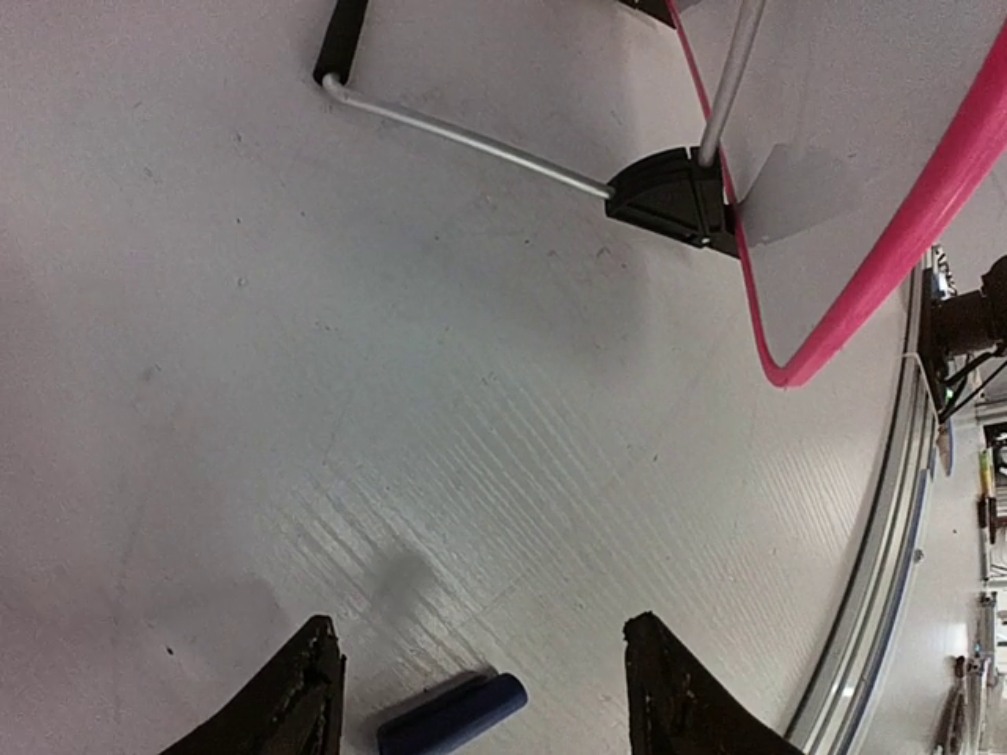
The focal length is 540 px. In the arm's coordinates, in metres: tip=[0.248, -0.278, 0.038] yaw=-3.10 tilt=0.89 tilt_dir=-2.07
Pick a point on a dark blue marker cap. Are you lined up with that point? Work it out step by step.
Dark blue marker cap: at (453, 711)
Spot straight below the gripper: (410, 609)
Gap right in the image ≈ 0.011 m
Gap up in the image ≈ -0.028 m
Image right, in the arm's axes = (cos(yaw), sin(yaw)) = (cos(-3.10), sin(-3.10)) = (-0.999, -0.042)
Image up, in the arm's axes = (-sin(yaw), cos(yaw)) = (0.042, -0.999)
Move = gap right × image right + gap up × image up = 0.011 × (-0.999, -0.042) + (-0.028) × (0.042, -0.999) = (-0.012, 0.028) m
Target = tip + move = (0.248, -0.278) + (-0.012, 0.028) = (0.236, -0.250) m
Distance to move = √((-0.012)² + 0.028²) = 0.030 m
Lined up (within 0.02 m)? 0.030 ≥ 0.02, so no
